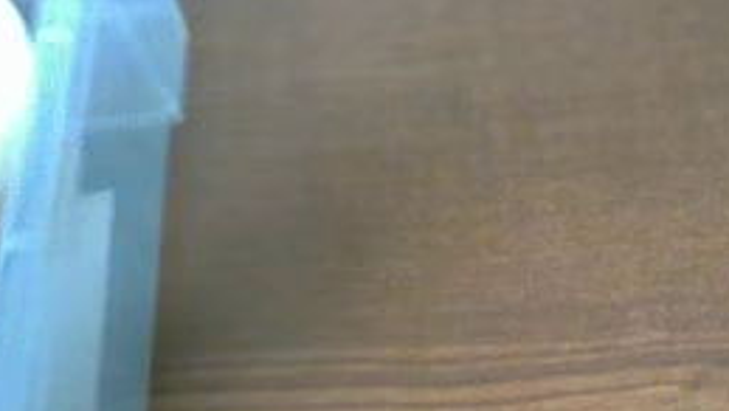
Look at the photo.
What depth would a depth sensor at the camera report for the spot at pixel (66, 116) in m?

0.327 meters.

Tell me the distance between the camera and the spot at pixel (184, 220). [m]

0.457 meters.

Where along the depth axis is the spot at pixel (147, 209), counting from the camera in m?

0.440 meters.

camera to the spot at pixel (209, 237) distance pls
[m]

0.450 meters.

